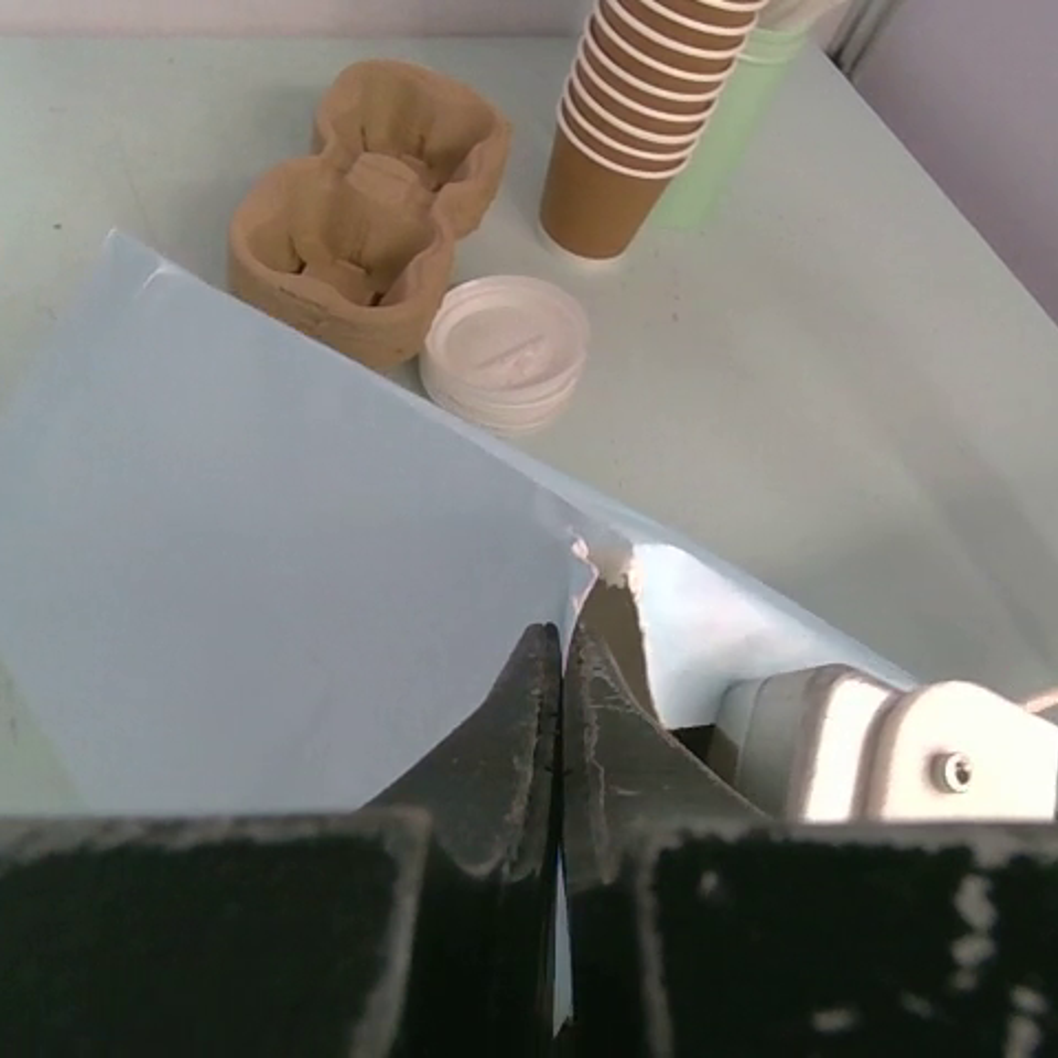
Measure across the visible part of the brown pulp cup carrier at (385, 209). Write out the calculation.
Physical size ≈ 9.8 cm
Opposite edges: (287, 160), (455, 244)
Size in pixels = √((455 − 287)² + (244 − 160)²) = 188 px
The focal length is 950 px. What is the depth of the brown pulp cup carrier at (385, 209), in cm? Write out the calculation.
Distance from the camera = focal length × physical size / size in pixels = 950 × 9.8 / 188 = 49.5 cm
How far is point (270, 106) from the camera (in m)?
0.633
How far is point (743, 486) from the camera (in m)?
0.585
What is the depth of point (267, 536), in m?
0.220
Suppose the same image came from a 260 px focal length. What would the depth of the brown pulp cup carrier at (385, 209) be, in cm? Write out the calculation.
Distance from the camera = focal length × physical size / size in pixels = 260 × 9.8 / 188 = 13.6 cm
